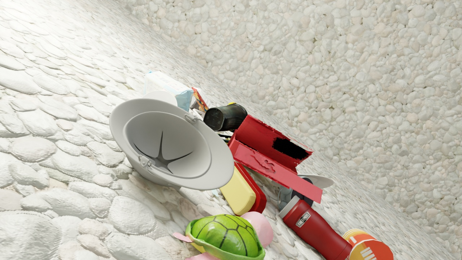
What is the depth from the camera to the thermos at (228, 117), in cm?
105.8
